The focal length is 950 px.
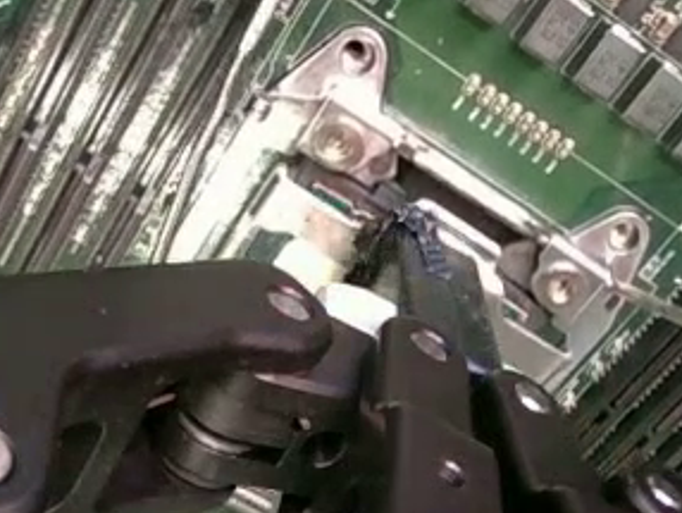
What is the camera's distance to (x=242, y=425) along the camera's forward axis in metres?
0.113

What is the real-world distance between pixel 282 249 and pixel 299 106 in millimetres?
25

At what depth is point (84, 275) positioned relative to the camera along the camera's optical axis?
102 mm

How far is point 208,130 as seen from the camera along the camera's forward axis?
0.537 ft

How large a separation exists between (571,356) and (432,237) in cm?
3.9

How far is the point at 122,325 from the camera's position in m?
0.097

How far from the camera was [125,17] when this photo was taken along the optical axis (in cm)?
15.6

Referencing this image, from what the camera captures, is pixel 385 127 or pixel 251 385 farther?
pixel 385 127

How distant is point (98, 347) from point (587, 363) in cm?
11.4

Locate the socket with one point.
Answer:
[349,139]

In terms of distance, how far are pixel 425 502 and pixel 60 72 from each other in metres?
0.105

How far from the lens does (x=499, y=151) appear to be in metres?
0.165

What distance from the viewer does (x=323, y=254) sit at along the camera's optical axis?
0.165 m

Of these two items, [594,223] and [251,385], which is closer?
[251,385]

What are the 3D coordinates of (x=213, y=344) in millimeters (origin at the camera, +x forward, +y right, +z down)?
(103, -14, 10)

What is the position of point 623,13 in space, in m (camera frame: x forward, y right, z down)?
(0.154, 0.045, -0.038)

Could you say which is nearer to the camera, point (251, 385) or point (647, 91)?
point (251, 385)

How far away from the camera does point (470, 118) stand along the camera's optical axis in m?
0.163
